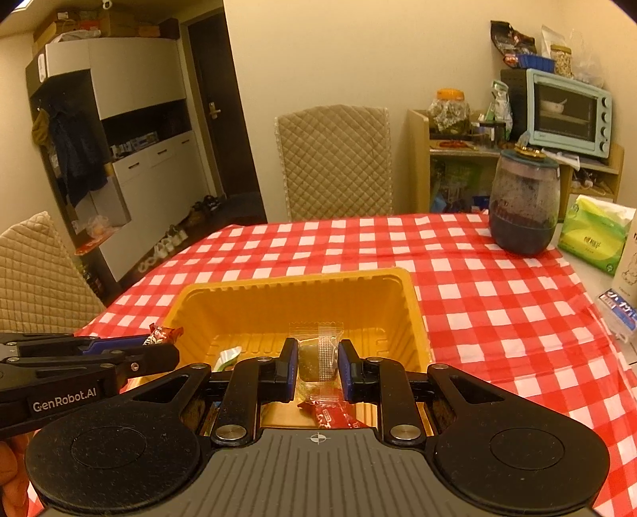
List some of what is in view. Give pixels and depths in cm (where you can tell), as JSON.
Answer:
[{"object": "clear-wrapped brown snack", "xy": [315, 354]}, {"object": "dark glass jar", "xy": [522, 203]}, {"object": "blue oven", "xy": [569, 111]}, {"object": "quilted chair", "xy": [335, 159], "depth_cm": 107.0}, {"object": "green tissue pack", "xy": [593, 235]}, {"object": "tray", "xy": [295, 280], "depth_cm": 32.9}]

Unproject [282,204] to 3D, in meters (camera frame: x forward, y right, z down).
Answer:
(1.471, -0.181, -0.358)

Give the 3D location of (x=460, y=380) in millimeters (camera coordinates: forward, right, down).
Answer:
(80, 43, 32)

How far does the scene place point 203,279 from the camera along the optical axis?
48.2cm

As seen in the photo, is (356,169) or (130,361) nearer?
(130,361)

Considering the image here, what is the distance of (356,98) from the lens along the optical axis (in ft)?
3.65

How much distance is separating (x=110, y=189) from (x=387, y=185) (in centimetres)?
199.1

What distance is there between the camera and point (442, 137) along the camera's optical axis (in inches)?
38.17

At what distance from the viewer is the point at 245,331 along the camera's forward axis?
36.1 cm

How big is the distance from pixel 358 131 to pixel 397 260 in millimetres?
765

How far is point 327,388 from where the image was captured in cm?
12.7

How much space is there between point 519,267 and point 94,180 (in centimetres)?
244.4

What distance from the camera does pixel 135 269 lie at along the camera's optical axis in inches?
80.20

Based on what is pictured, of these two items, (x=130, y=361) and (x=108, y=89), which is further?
(x=108, y=89)

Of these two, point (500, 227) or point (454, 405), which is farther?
point (500, 227)

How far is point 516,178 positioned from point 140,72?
2.83m

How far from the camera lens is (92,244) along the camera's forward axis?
5.662 ft

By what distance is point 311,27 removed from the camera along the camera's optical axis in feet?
3.12
